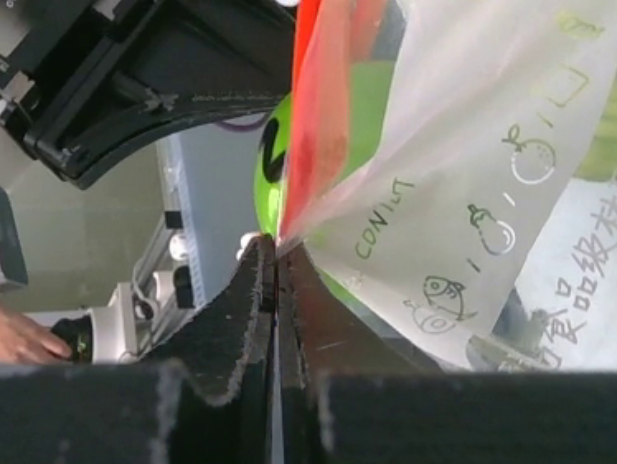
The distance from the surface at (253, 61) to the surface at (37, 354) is 72 cm.
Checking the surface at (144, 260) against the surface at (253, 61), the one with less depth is the surface at (253, 61).
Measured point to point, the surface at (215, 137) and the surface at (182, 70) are 58 cm apart.
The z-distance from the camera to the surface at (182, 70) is 24 cm.
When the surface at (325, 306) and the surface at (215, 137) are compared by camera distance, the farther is the surface at (215, 137).
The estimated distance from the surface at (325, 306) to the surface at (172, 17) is 17 cm.
